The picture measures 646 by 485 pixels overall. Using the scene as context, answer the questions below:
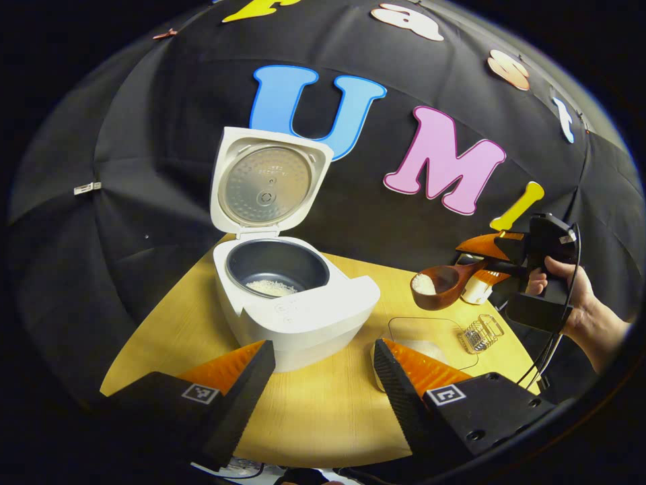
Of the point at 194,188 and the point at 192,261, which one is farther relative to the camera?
the point at 192,261

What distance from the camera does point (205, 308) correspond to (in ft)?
1.367

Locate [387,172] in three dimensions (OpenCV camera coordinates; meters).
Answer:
(0.177, -0.223, 0.551)

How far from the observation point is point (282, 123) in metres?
0.466

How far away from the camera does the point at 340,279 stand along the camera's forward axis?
1.387 feet

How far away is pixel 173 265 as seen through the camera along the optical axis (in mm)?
683

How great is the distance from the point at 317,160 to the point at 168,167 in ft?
1.617

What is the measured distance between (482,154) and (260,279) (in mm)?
747

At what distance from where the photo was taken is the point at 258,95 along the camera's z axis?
0.410 meters

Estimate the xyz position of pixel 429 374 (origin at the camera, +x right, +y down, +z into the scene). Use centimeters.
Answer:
(5.7, 8.0, 8.5)

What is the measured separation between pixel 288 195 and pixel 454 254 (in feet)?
2.221

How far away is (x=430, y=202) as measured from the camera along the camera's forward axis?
0.601 metres

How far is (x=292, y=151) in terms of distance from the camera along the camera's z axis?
38.7 cm

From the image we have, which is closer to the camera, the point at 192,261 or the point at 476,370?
the point at 476,370

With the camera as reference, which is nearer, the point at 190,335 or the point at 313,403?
the point at 313,403

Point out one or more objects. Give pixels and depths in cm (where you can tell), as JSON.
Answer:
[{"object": "white rice cooker", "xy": [299, 313], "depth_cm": 26.0}, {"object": "clear rice tray", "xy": [426, 333]}, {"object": "wooden spoon", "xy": [443, 287]}, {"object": "wire chopstick holder", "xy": [480, 333]}]

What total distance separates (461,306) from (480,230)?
0.335 meters

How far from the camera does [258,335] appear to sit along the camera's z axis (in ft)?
0.786
